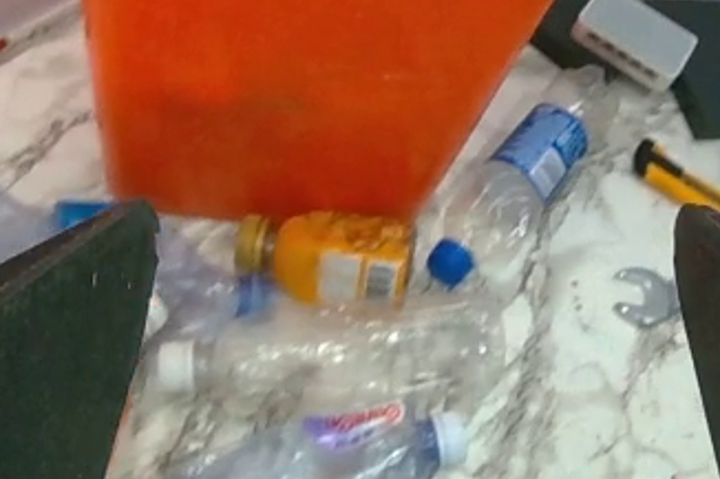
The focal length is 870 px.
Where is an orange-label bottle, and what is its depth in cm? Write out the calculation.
Pixel: (325, 257)
Edges: (237, 258), (409, 258)
Size in pixels = 409 − 237 = 172 px
Actual size ≈ 11.3 cm
Depth = focal length × actual size ÷ size in pixels = 870 × 11.3 ÷ 172 = 57.2 cm
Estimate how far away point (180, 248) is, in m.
0.570
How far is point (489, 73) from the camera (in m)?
0.502
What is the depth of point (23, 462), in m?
0.103
